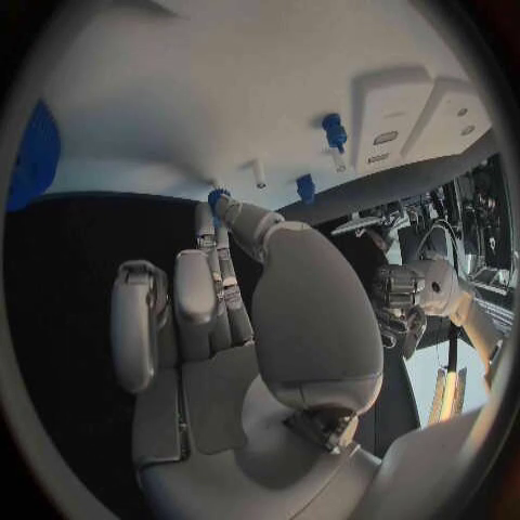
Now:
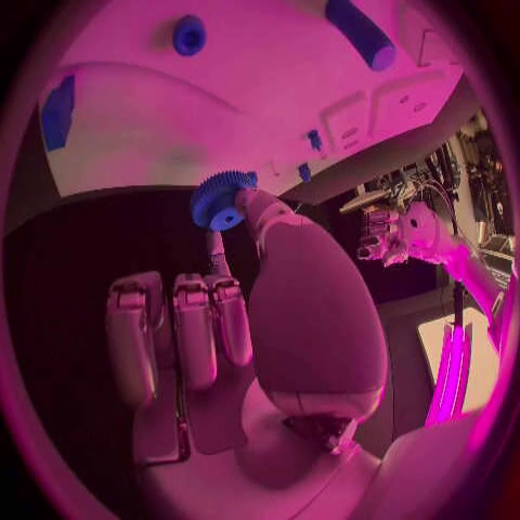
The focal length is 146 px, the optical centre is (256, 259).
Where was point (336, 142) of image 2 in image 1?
[362, 148]
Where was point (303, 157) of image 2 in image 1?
[309, 164]
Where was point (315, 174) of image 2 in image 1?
[319, 193]
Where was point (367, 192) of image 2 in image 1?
[361, 217]
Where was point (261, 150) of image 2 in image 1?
[232, 133]
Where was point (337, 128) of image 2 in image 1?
[375, 120]
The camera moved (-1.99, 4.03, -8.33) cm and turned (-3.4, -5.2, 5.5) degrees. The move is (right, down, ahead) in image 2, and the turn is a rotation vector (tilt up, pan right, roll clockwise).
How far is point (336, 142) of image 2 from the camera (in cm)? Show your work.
In image 1: (362, 148)
Lens distortion: too large to triangulate
Depth by eye ≈ 16.4 cm
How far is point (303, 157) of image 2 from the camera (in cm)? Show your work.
In image 1: (309, 164)
Lens distortion: too large to triangulate
Depth by eye ≈ 20.6 cm
